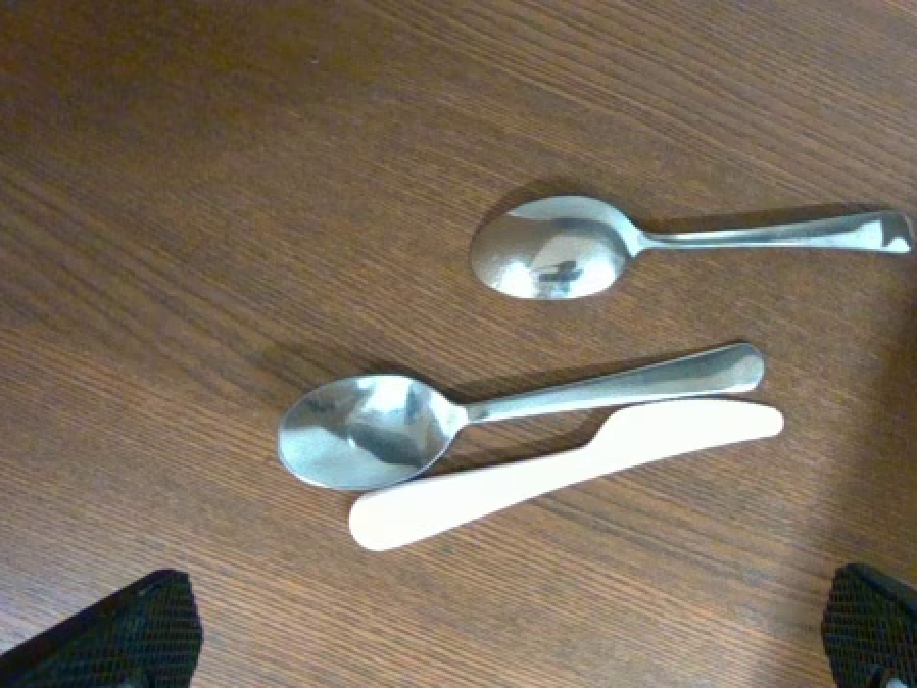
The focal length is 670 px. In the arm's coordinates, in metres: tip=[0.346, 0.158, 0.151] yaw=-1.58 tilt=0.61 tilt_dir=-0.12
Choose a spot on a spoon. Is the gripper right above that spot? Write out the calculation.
Spoon: pixel (552, 252)
Going straight down, the gripper lands at: (480, 520)
Gap right in the image ~ 0.026 m
Gap up in the image ~ 0.105 m
Image right, in the arm's axes = (cos(yaw), sin(yaw)) = (cos(-1.58), sin(-1.58)) = (-0.009, -1.000)
Image up, in the arm's axes = (-sin(yaw), cos(yaw)) = (1.000, -0.009)
Move = gap right * image right + gap up * image up = 0.026 * (-0.009, -1.000) + 0.105 * (1.000, -0.009) = (0.105, -0.027) m
Target = tip + move = (0.346, 0.158) + (0.105, -0.027) = (0.451, 0.131) m
Length of the move = sqrt(0.105**2 + (-0.027)**2) = 0.108 m
Lined up (within 0.02 m)? 0.108 >= 0.02, so no
